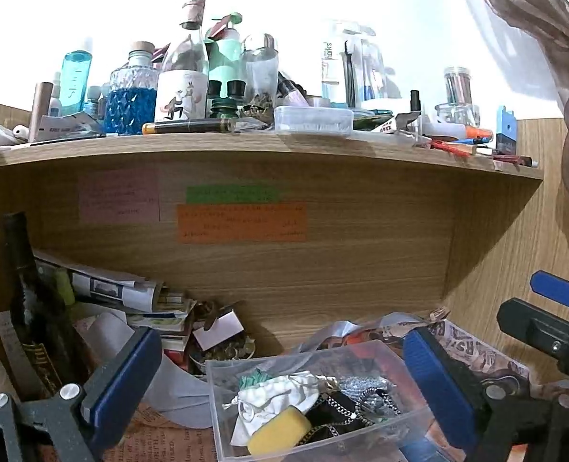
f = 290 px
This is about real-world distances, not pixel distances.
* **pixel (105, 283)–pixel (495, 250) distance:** 60.2 centimeters
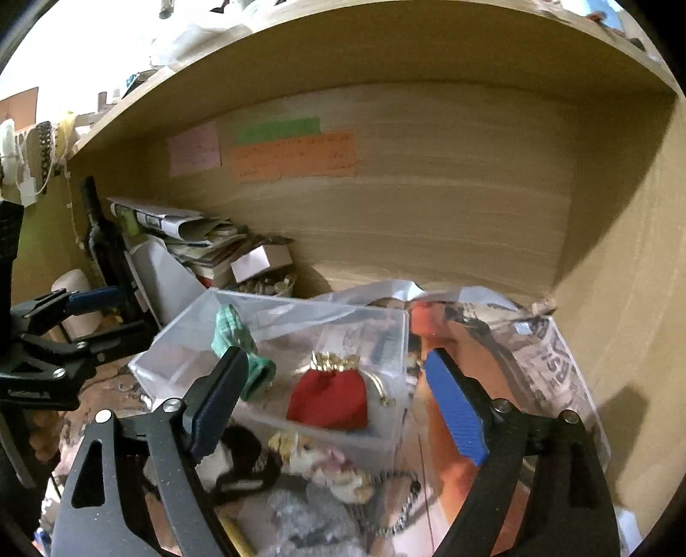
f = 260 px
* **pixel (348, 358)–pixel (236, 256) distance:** 22.6 centimeters
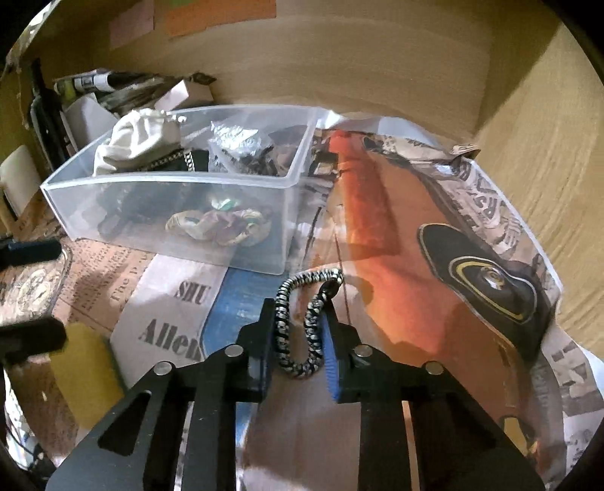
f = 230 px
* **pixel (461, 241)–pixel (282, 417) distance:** 20.4 centimeters
